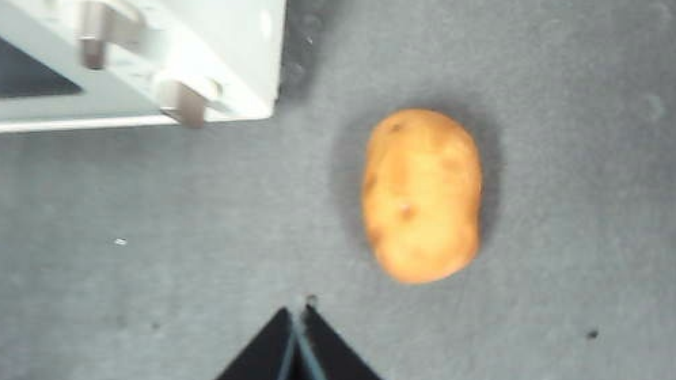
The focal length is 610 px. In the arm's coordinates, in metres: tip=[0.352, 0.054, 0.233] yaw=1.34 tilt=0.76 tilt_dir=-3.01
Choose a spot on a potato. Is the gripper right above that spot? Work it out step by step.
Potato: pixel (421, 178)
Spot straight below the gripper: (422, 377)
Gap right in the image ≈ 0.011 m
Gap up in the image ≈ 0.089 m
Image right, in the arm's axes = (cos(yaw), sin(yaw)) = (cos(1.34), sin(1.34)) = (0.229, 0.973)
Image up, in the arm's axes = (-sin(yaw), cos(yaw)) = (-0.973, 0.229)
Move = gap right · image right + gap up · image up = 0.011 · (0.229, 0.973) + 0.089 · (-0.973, 0.229) = (-0.084, 0.031) m
New position = tip + move = (0.352, 0.054) + (-0.084, 0.031) = (0.268, 0.085) m
Distance to move = √((-0.084)² + 0.031²) = 0.090 m
Lined up (within 0.02 m)? 0.090 ≥ 0.02, so no
